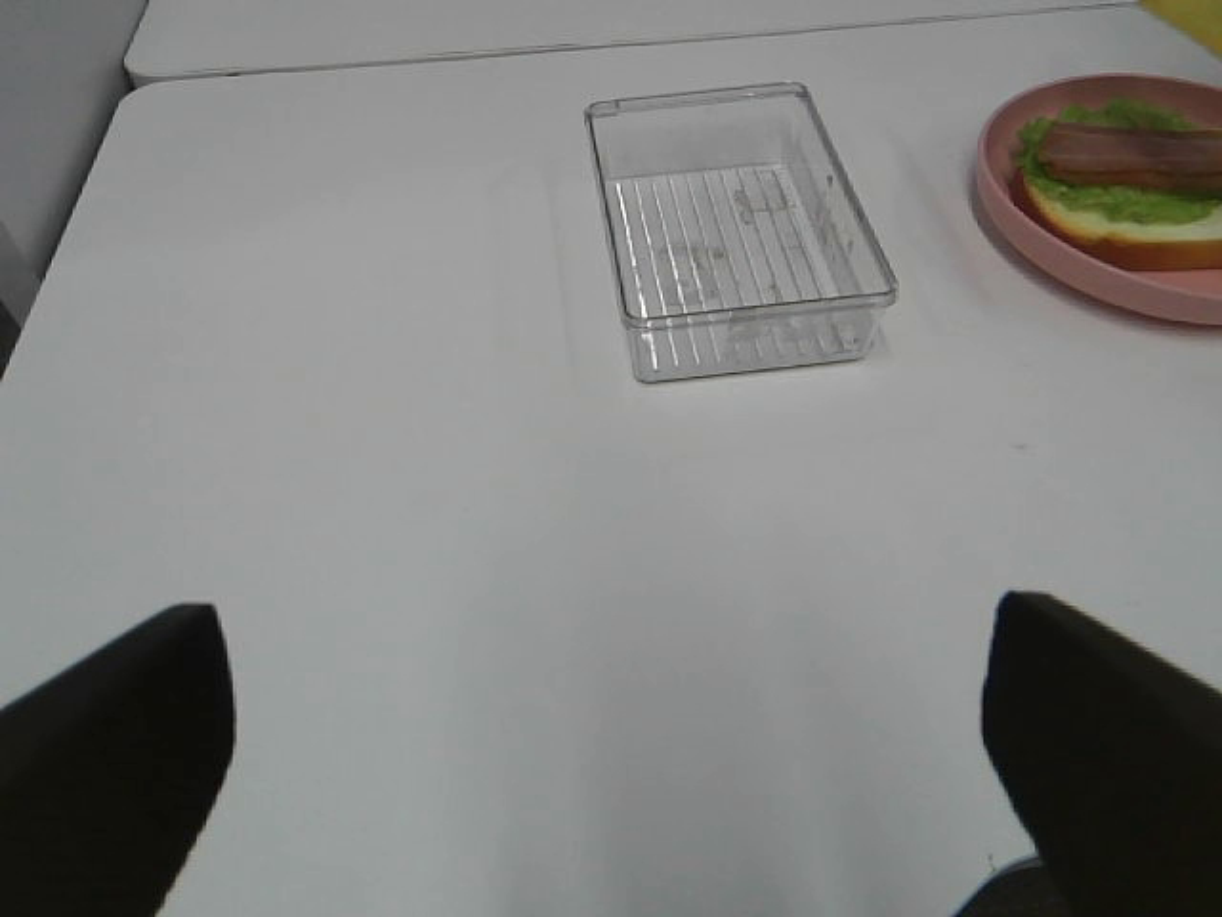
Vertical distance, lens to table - 35.6 centimetres
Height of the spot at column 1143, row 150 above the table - 4.1 centimetres
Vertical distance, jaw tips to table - 24.3 centimetres
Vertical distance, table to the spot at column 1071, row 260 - 2.3 centimetres
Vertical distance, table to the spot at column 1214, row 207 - 2.5 centimetres
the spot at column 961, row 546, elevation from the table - 0.0 centimetres
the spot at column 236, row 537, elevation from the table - 0.0 centimetres
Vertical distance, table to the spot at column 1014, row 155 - 1.6 centimetres
